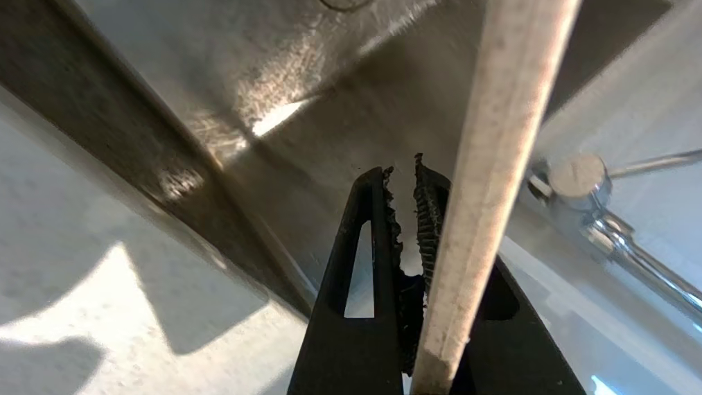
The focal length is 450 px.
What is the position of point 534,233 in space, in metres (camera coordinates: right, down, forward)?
(0.199, 0.040, 0.479)

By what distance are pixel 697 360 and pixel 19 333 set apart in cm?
51.6

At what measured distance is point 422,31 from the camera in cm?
49.4

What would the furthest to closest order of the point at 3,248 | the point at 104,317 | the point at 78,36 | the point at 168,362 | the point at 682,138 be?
the point at 682,138 → the point at 78,36 → the point at 168,362 → the point at 104,317 → the point at 3,248

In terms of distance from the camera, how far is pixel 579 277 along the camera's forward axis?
1.491 feet

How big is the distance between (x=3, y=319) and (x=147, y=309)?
5.5cm

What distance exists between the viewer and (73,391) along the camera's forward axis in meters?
0.205

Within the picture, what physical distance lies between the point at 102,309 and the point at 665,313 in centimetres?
48.1

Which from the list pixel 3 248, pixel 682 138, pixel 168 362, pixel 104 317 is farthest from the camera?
pixel 682 138

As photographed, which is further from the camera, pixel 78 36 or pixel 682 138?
pixel 682 138

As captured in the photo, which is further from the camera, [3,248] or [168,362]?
[168,362]

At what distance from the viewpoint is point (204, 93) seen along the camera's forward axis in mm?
416

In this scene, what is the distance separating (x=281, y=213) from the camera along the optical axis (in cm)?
43.7

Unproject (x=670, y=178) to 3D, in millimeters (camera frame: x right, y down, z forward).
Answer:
(351, -21, 477)

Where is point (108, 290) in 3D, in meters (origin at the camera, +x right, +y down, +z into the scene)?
(-0.097, 0.037, 0.178)

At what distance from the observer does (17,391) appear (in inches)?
7.14

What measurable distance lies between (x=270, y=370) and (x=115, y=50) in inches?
10.73

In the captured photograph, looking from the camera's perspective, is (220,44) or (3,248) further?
(220,44)

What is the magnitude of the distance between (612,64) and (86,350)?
495 millimetres

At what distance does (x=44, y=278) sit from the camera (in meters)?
0.154

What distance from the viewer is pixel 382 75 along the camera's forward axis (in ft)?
1.564

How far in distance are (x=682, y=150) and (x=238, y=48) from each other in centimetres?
49.0

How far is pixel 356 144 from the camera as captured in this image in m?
0.448
